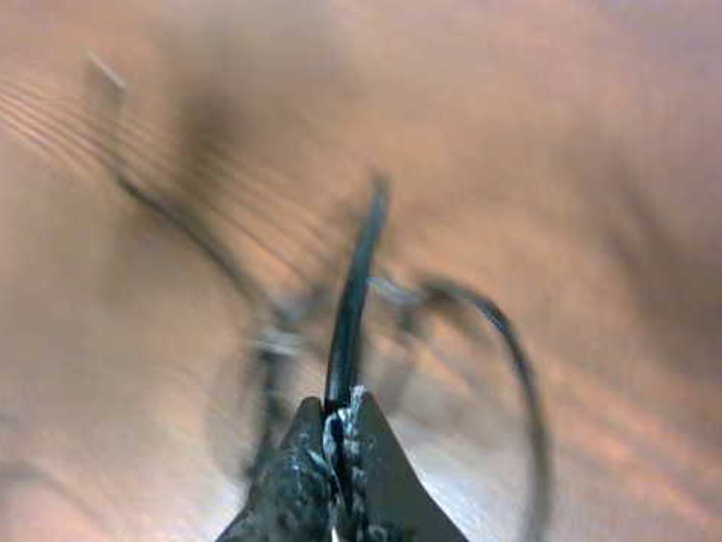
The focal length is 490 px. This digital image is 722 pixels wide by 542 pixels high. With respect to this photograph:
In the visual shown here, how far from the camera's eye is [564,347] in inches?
9.39

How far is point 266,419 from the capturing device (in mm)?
282

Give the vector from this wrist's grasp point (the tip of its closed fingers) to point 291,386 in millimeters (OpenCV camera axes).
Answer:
(-34, 33, 189)

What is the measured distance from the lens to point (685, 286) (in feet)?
0.751

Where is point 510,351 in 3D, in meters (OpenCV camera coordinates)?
(0.073, 0.040, 0.246)

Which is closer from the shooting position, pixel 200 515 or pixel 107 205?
pixel 200 515

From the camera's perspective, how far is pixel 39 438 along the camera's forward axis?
1.119ft

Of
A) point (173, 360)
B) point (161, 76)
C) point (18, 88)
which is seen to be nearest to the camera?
point (173, 360)

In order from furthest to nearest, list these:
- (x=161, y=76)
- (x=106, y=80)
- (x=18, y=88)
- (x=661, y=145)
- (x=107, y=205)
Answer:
(x=18, y=88) → (x=106, y=80) → (x=161, y=76) → (x=107, y=205) → (x=661, y=145)

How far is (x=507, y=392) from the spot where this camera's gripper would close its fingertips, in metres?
0.167

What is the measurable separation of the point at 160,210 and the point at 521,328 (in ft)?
0.907

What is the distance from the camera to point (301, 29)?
0.377 metres

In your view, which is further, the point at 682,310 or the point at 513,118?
the point at 513,118

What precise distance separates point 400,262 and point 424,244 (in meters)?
0.017

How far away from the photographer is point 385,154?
31.1 centimetres

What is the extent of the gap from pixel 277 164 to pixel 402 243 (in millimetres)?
115

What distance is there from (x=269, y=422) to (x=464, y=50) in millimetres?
259

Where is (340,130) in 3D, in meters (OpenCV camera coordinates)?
(-0.014, -0.095, 0.330)

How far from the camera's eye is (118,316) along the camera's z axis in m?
0.351

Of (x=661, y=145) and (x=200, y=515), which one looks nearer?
(x=661, y=145)

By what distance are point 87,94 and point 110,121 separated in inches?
2.37

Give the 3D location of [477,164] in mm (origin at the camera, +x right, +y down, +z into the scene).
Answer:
(66, -61, 285)

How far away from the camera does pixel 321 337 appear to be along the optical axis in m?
0.286

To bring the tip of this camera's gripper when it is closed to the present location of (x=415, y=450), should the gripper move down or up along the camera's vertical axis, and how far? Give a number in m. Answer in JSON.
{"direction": "down", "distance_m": 0.056}

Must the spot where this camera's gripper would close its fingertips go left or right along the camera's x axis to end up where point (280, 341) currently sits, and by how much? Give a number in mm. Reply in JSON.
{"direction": "left", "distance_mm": 42}

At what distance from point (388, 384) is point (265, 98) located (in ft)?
0.770

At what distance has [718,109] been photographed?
0.248 metres
